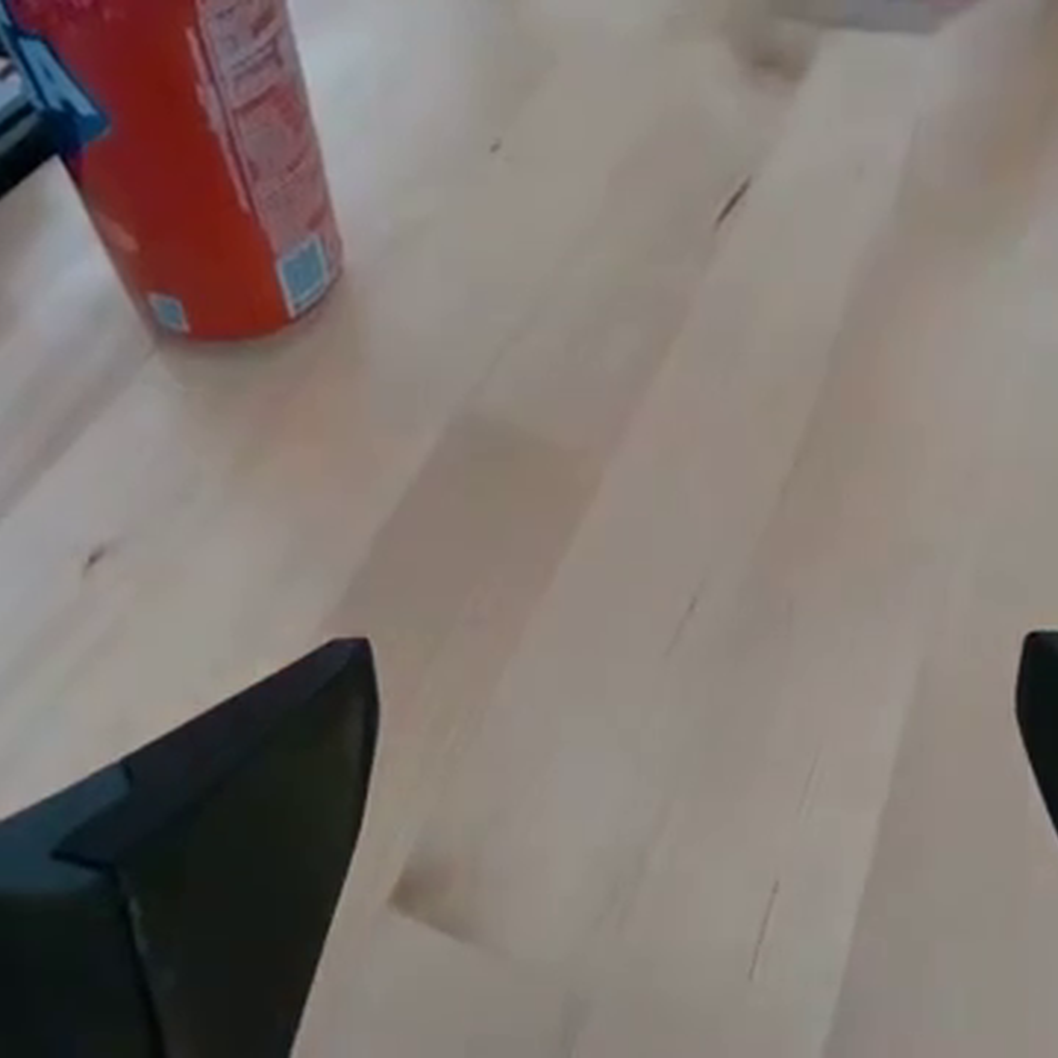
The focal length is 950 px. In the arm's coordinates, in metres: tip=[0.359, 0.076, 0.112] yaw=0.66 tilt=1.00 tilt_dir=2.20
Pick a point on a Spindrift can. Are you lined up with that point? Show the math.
Spindrift can: pixel (166, 83)
Spot straight below the gripper: (624, 937)
Offset right in the picture ≈ -0.107 m
Offset up in the picture ≈ 0.155 m
Picture right, in the arm's axes = (cos(yaw), sin(yaw)) = (cos(0.66), sin(0.66)) = (0.790, 0.613)
Picture up, in the arm's axes = (-sin(yaw), cos(yaw)) = (-0.613, 0.790)
Move = offset right × picture right + offset up × picture up = -0.107 × (0.790, 0.613) + 0.155 × (-0.613, 0.790) = (-0.180, 0.057) m
Goal = tip + move = (0.359, 0.076) + (-0.180, 0.057) = (0.179, 0.133) m
Distance to move = √((-0.180)² + 0.057²) = 0.189 m
Lined up (within 0.02 m)? 0.189 ≥ 0.02, so no
